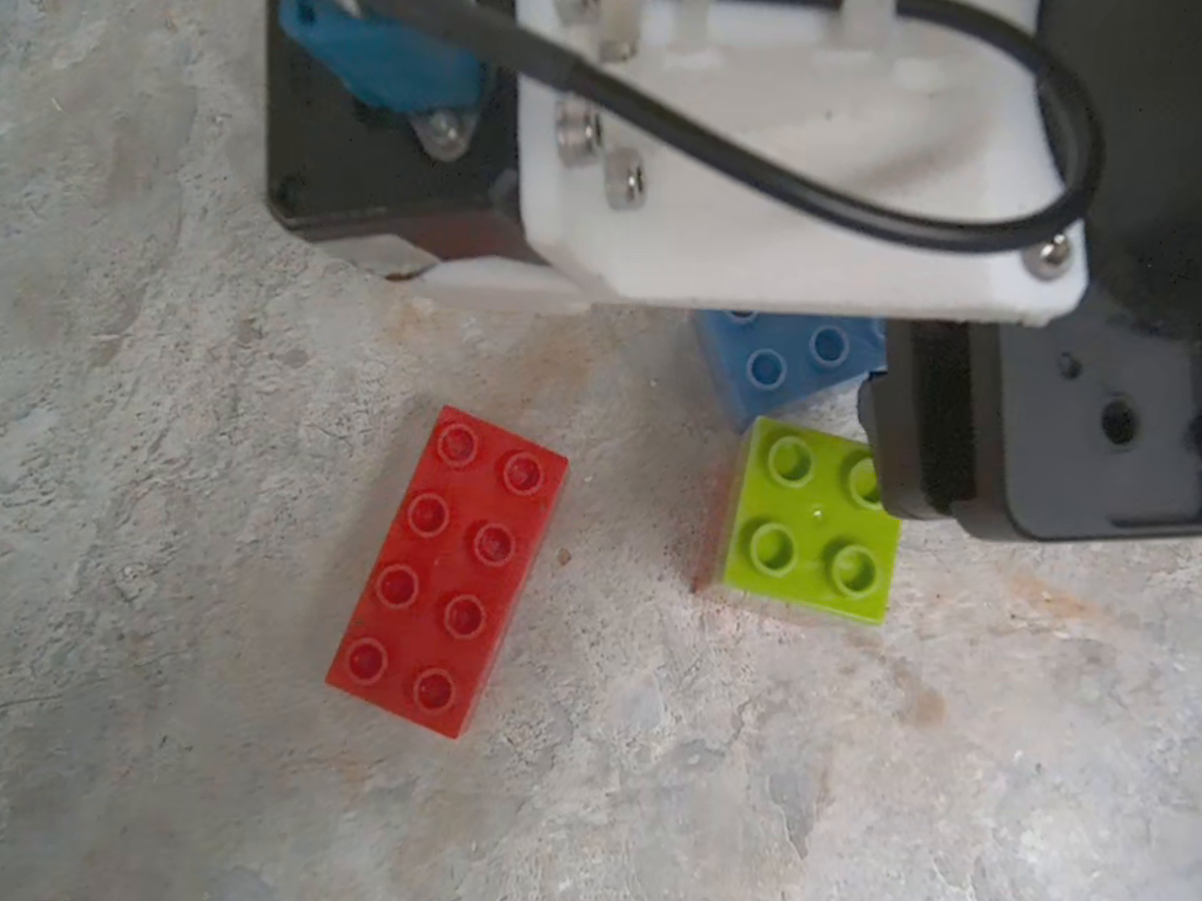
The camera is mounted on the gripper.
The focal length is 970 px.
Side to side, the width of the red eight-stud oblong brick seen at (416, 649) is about 3 cm.
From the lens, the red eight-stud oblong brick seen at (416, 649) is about 21 cm away.
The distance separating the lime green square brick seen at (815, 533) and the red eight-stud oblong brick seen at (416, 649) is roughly 9 cm.
